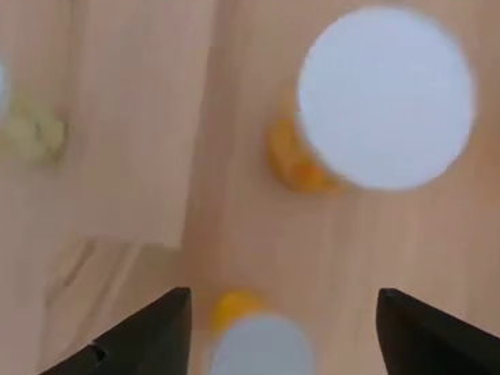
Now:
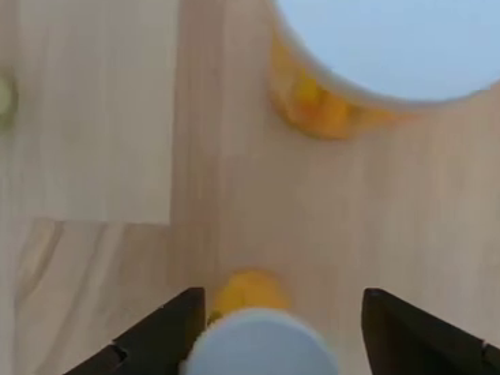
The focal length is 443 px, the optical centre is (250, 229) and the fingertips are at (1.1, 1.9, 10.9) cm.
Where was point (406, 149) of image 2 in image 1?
[364, 208]
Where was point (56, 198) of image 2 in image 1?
[88, 219]
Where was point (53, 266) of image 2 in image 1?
[82, 274]
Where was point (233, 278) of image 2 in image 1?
[228, 294]
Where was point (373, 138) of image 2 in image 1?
[341, 199]
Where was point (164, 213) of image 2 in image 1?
[176, 238]
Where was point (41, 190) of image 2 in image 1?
[77, 212]
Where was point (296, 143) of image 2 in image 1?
[282, 195]
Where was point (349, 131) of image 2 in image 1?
[323, 192]
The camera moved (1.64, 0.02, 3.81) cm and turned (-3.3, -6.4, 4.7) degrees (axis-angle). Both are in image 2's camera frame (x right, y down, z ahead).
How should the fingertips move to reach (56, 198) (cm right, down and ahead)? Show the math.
In image 1: (88, 219)
Lens distortion: small
Without the rotation = (88, 219) rotated by (3.3, 6.4, -4.7) degrees = (141, 205)
Parallax in x = 141 - 56 = 85 px
Pixels from centre = 141 - 250 = -109 px
Depth = (focal length × move right - pixels from centre × move ahead) / parallax = (443 × 1.64 - (-109) × 3.81) / 85 = (726.52 - (-415.29)) / 85 = 1141.81 / 85 = 13.4 cm
Right of the camera = (x - centre x) × depth / focal length = (56 - 250) × 13.4 / 443 = -5.9 cm
Down from the camera = (y - centre y) × depth / focal length = (198 - 229) × 13.4 / 443 = -0.9 cm
From the fingertips = (right, down, depth) - fingertips = (-5.9, -0.9, 13.4) - (1.1, 1.9, 10.9) = (-7.0, -2.8, 2.5) cm
Between the fingers? no
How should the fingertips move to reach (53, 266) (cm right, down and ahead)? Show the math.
In image 1: (82, 274)
Lens distortion: small
Without the rotation = (82, 274) rotated by (3.3, 6.4, -4.7) degrees = (140, 258)
Parallax in x = 140 - 53 = 87 px
Pixels from centre = 140 - 250 = -110 px
Depth = (focal length × move right - pixels from centre × move ahead) / parallax = (443 × 1.64 - (-110) × 3.81) / 87 = (726.52 - (-419.1)) / 87 = 1145.62 / 87 = 13.2 cm
Right of the camera = (x - centre x) × depth / focal length = (53 - 250) × 13.2 / 443 = -5.9 cm
Down from the camera = (y - centre y) × depth / focal length = (266 - 229) × 13.2 / 443 = 1.1 cm
From the fingertips = (right, down, depth) - fingertips = (-5.9, 1.1, 13.2) - (1.1, 1.9, 10.9) = (-7.0, -0.8, 2.3) cm
Between the fingers? no
